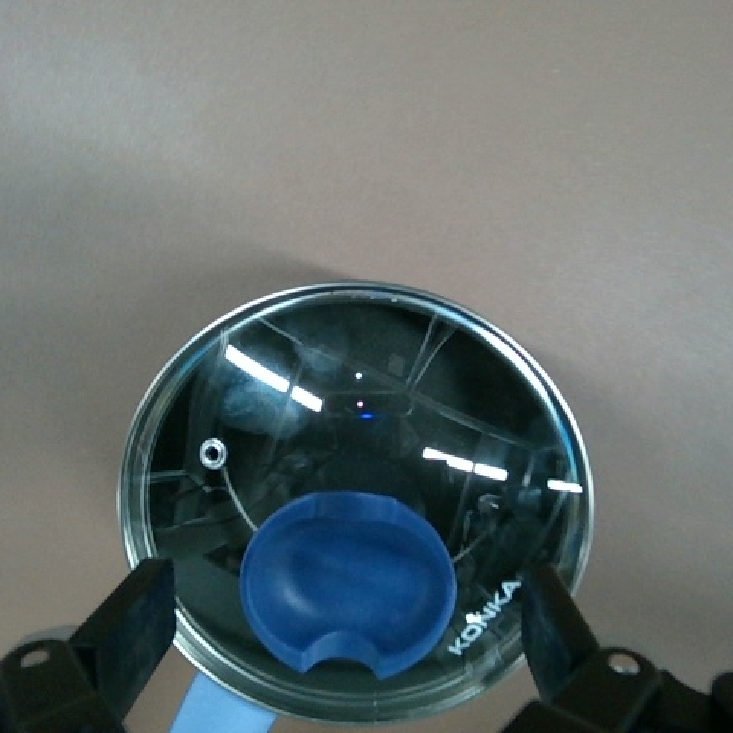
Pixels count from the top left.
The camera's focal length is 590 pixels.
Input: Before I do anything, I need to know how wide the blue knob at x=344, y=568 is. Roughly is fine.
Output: 6 centimeters.
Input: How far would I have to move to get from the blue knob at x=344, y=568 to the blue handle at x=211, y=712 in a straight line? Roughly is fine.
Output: 12 centimeters.
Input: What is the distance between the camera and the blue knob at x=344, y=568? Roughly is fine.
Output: 17 centimeters.
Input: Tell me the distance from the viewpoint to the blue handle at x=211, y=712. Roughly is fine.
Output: 23 centimeters.
